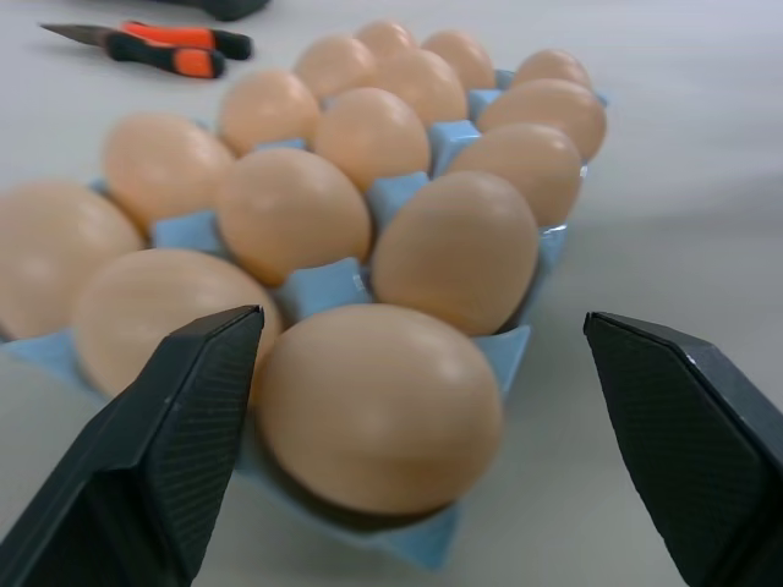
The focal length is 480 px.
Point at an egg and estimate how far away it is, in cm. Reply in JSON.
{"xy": [379, 415], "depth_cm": 8.3}
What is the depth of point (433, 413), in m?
0.084
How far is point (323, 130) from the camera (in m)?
0.173
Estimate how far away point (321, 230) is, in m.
0.135
